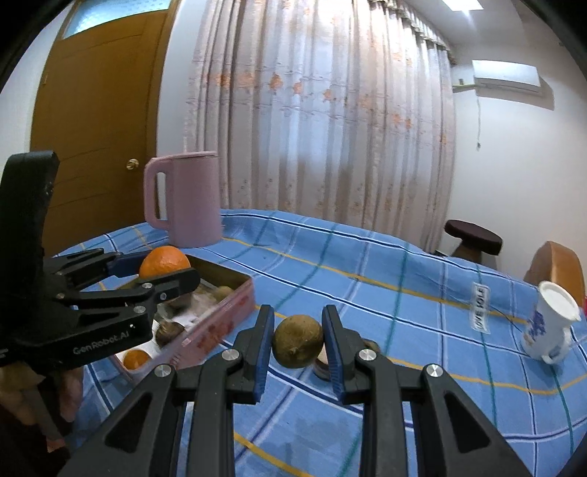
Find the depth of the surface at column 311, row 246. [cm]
Roughly 45.2 cm.
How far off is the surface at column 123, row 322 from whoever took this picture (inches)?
3.1 in from the camera.
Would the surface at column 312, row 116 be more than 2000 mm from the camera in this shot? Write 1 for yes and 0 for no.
0
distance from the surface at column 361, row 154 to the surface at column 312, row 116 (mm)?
Estimated: 404 mm.
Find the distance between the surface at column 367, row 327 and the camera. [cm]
About 26.7 cm.
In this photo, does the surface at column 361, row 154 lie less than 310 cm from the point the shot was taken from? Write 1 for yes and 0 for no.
1
